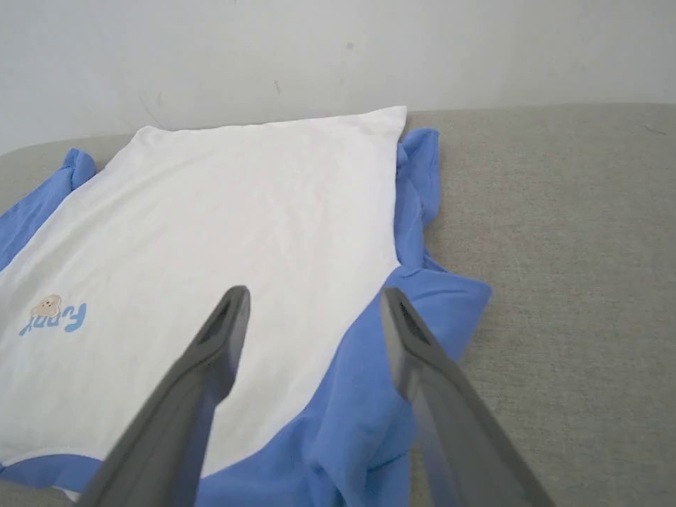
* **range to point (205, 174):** 0.357 m
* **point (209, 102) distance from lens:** 0.594 m
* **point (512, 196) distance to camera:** 0.286 m
